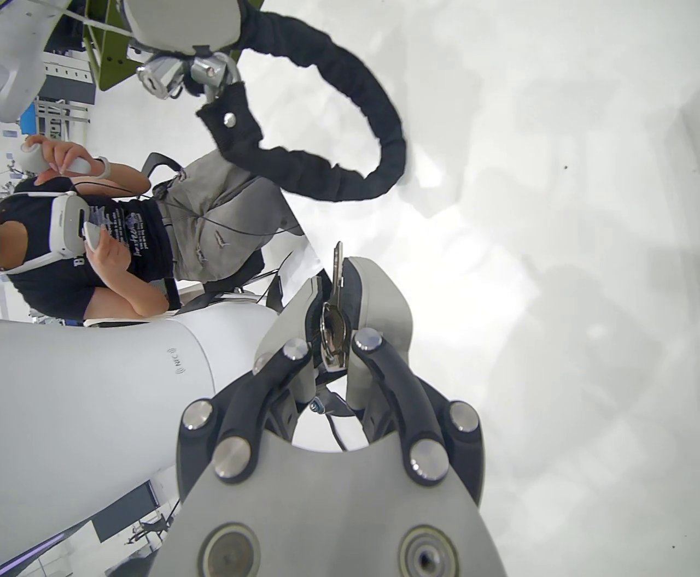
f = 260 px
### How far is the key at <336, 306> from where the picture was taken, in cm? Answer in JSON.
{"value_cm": 11}

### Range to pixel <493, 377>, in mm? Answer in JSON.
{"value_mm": 292}

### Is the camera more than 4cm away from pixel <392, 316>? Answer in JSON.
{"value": true}

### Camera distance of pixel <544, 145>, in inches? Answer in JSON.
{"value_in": 9}

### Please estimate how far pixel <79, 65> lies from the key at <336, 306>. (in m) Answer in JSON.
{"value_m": 6.35}

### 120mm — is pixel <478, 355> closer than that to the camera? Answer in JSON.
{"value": false}

